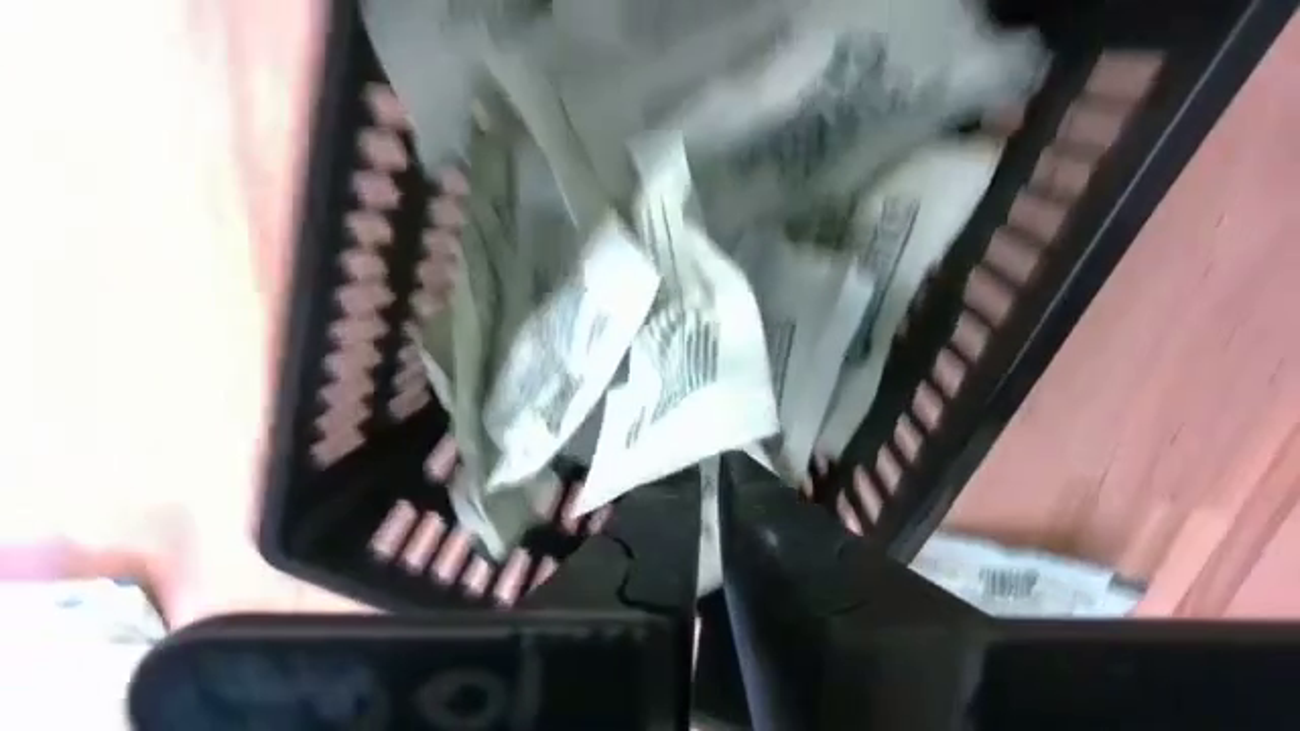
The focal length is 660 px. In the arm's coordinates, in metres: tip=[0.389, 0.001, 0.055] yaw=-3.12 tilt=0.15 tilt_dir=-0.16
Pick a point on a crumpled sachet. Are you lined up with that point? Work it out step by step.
Crumpled sachet: pixel (651, 376)
Going straight down, the gripper lands at: (728, 382)
Offset right in the picture ≈ -0.013 m
Offset up in the picture ≈ 0.014 m
Picture right, in the arm's axes = (cos(yaw), sin(yaw)) = (cos(-3.12), sin(-3.12)) = (-1.000, -0.022)
Picture up, in the arm's axes = (-sin(yaw), cos(yaw)) = (0.022, -1.000)
Move = offset right · picture right + offset up · picture up = -0.013 · (-1.000, -0.022) + 0.014 · (0.022, -1.000) = (0.013, -0.014) m
Goal = tip + move = (0.389, 0.001) + (0.013, -0.014) = (0.402, -0.013) m
Distance to move = √(0.013² + (-0.014)²) = 0.019 m
Lined up (within 0.02 m)? 0.019 < 0.02, so yes
